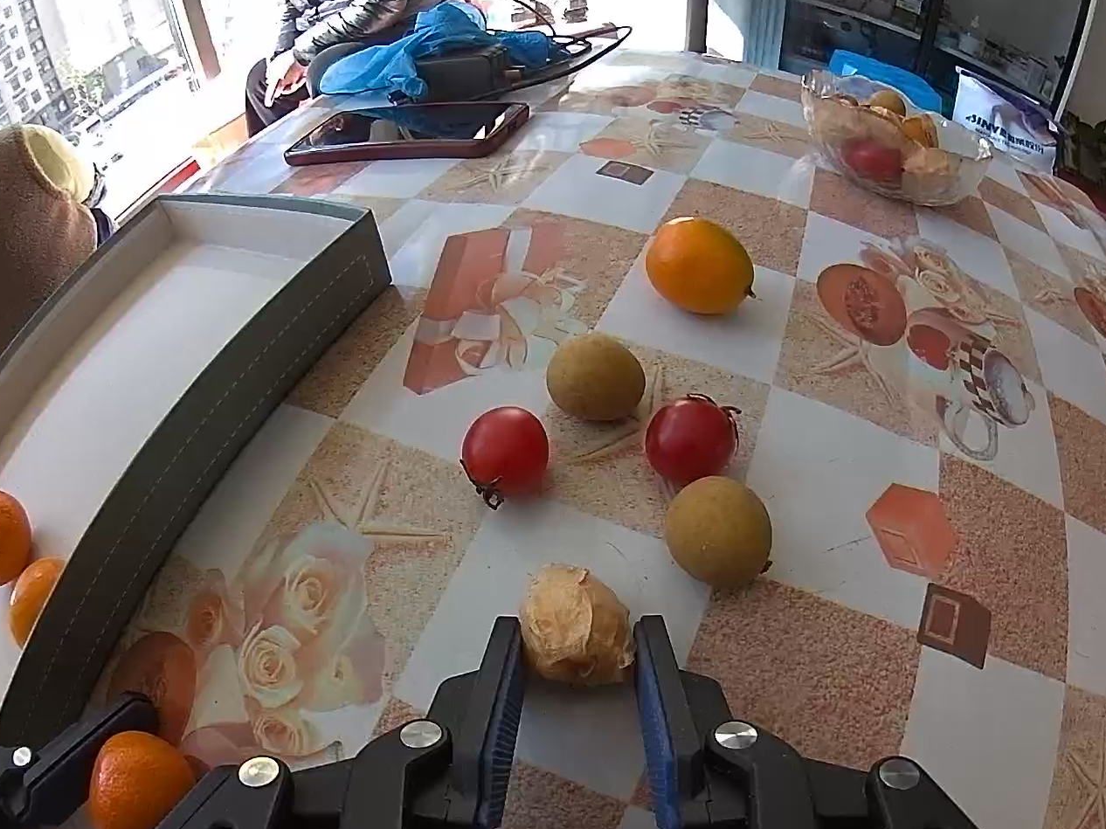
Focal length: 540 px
Input: which one is more distant the papery husk fruit at (576, 624) or the table at (836, 612)
Output: The table
Input: Now find how far the table at (836, 612) is from the papery husk fruit at (576, 624). Answer in m.
Output: 0.072m
Input: Judging by the image, how wide do you think the papery husk fruit at (576, 624) is, in m?
Output: 0.023m
